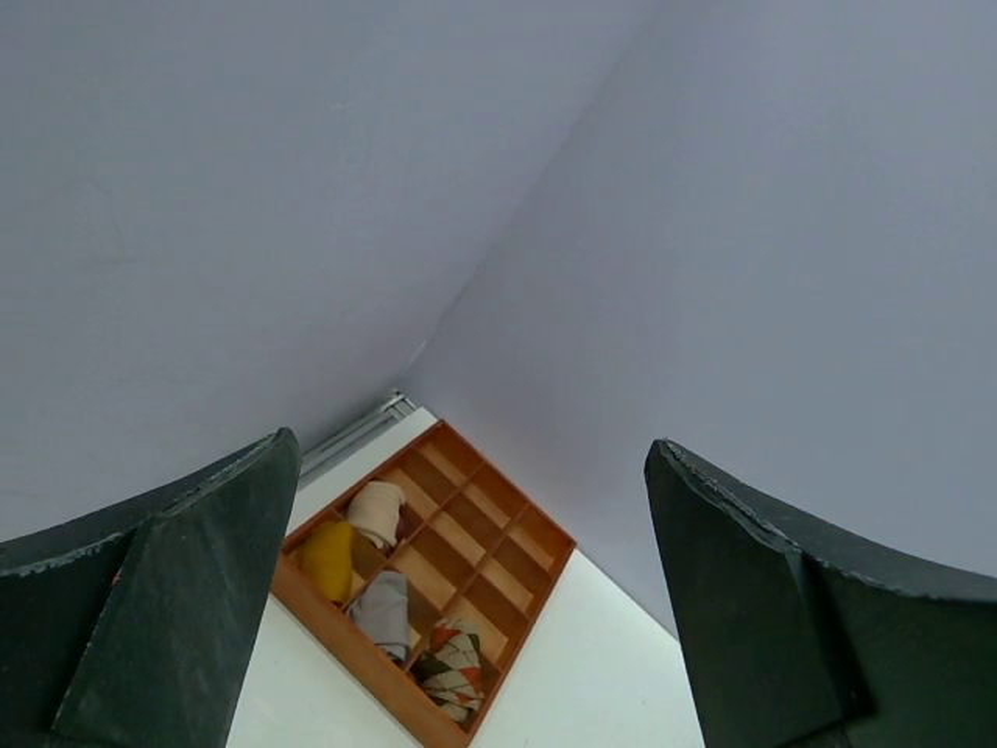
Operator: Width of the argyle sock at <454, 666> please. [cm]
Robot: It's about 6.4 cm across.
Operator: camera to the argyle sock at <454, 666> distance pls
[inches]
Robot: Its depth is about 22.7 in.
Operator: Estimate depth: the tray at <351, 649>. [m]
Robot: It's about 0.572 m away.
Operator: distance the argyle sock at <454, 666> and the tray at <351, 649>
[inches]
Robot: Just about 3.9 in.
